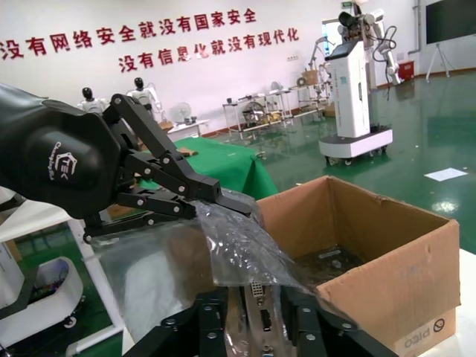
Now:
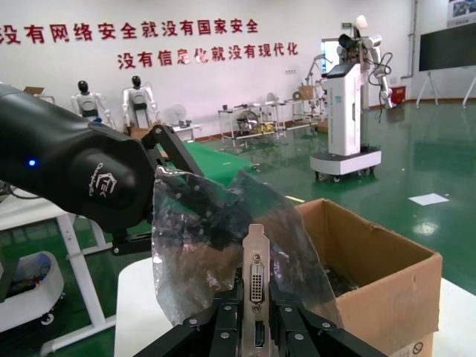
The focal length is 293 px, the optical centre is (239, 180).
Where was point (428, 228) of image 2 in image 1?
[447, 204]
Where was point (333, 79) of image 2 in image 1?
[336, 60]
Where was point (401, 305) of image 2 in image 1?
[416, 279]
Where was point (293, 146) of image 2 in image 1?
[301, 134]
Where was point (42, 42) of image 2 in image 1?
[44, 54]
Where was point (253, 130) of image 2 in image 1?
[259, 121]
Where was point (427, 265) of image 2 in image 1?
[442, 233]
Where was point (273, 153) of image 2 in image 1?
[281, 142]
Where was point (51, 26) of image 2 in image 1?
[51, 36]
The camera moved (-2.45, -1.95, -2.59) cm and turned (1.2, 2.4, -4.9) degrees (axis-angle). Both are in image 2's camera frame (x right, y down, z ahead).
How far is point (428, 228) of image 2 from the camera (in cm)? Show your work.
In image 1: (447, 204)
Lens distortion: small
Without the rotation = (447, 204) rotated by (-1.2, -2.4, 4.9) degrees = (427, 226)
Shift in y = 226 - 228 = -2 px, too small to triangulate
Estimated depth ≈ 200.9 cm
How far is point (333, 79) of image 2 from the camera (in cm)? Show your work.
In image 1: (336, 60)
Lens distortion: small
Without the rotation = (336, 60) rotated by (-1.2, -2.4, 4.9) degrees = (331, 77)
Shift in x = 331 - 333 = -2 px, too small to triangulate
Estimated depth ≈ 290.8 cm
